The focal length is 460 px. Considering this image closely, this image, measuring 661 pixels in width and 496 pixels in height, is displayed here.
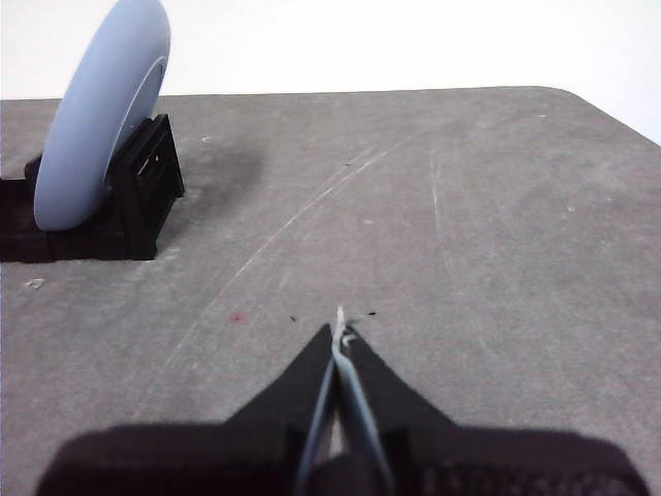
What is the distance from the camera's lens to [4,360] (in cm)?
27.6

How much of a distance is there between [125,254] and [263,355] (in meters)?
0.157

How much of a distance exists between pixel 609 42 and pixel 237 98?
1.907ft

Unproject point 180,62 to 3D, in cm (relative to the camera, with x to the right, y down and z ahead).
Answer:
(-24.0, -27.9, 70.8)

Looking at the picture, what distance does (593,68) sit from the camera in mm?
743

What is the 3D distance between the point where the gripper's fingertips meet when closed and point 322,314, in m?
0.179

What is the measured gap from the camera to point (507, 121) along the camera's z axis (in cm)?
62.4

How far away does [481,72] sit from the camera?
743mm

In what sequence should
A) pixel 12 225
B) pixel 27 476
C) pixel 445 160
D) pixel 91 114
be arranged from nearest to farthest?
pixel 27 476 < pixel 91 114 < pixel 12 225 < pixel 445 160

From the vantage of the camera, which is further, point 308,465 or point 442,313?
point 442,313

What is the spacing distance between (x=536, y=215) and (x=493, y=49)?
16.40 inches

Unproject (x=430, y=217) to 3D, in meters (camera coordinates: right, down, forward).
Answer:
(0.082, -0.026, 0.417)

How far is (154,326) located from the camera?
0.990 ft

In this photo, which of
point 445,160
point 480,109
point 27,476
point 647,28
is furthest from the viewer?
point 647,28

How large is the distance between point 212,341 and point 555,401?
20.1cm

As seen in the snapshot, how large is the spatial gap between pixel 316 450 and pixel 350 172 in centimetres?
42.3

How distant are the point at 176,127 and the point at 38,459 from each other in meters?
0.466

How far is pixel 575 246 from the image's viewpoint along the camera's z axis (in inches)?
14.87

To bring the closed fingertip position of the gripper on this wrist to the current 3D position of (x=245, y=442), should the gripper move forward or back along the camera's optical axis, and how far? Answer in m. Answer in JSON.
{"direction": "back", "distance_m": 0.079}

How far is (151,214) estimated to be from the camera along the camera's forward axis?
37.2 centimetres

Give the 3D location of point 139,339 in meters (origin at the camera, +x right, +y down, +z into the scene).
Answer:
(-0.124, 0.058, 0.292)

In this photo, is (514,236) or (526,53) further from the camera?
(526,53)

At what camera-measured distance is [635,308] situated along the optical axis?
0.315 meters

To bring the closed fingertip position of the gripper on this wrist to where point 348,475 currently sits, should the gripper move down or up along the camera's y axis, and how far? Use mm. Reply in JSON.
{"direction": "down", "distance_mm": 24}

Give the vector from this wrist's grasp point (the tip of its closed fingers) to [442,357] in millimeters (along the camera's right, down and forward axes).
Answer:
(62, 40, 146)

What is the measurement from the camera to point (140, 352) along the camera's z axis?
0.282 meters
